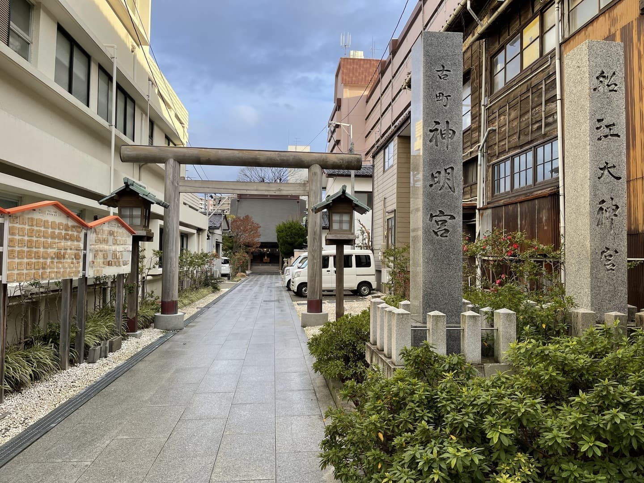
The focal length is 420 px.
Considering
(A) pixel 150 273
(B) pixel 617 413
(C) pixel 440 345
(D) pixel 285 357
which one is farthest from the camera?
(A) pixel 150 273

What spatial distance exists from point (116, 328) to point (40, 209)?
3415 mm

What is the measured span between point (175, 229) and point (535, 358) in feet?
29.4

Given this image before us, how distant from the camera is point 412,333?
4.05 metres

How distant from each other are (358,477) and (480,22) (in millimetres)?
12309

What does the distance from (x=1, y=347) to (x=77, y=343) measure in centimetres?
195

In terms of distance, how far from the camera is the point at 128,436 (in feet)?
13.2

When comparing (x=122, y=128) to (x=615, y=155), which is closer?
(x=615, y=155)

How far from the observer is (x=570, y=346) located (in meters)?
3.04

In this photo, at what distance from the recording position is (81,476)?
3.31m

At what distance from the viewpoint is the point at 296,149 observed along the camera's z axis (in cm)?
5922

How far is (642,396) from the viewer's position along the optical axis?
7.62 feet

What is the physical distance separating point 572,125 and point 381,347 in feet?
12.2

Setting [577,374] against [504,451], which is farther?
[577,374]

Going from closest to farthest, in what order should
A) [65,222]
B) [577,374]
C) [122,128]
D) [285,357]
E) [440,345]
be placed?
[577,374], [440,345], [65,222], [285,357], [122,128]

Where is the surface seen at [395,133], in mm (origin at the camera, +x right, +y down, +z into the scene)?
(2713, -4007, 15539)

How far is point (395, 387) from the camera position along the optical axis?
2748 mm

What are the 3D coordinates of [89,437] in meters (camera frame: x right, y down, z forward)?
(-2.23, 1.87, 4.01)

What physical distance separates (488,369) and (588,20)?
24.8ft

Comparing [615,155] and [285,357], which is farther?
[285,357]

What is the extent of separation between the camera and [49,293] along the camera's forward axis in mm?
6969

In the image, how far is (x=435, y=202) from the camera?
4.57 m

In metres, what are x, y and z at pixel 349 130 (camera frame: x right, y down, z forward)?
(2.62, -10.56, 39.97)
